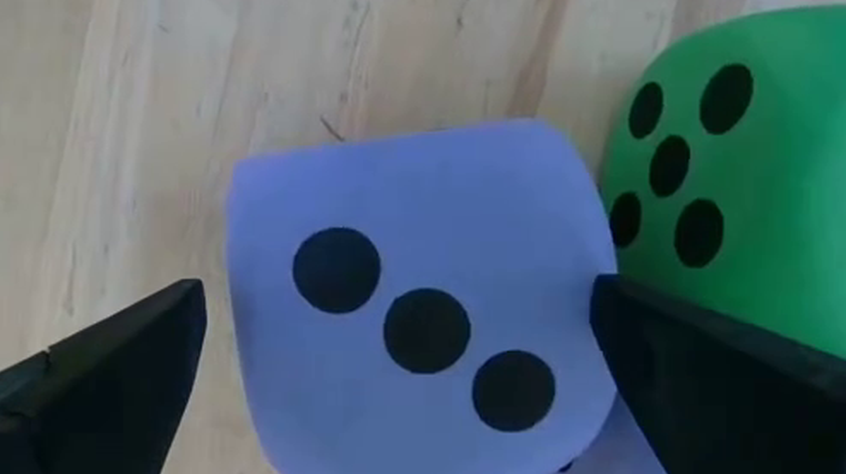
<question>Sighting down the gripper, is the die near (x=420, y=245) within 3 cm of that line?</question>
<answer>yes</answer>
